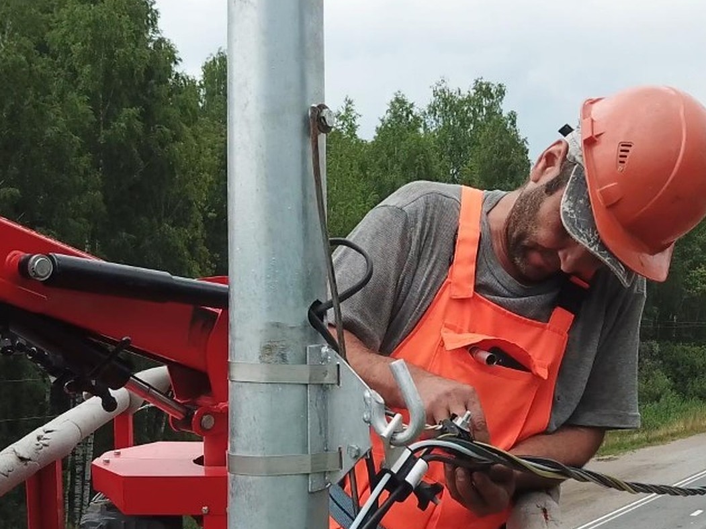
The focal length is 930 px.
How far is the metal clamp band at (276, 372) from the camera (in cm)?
117.9
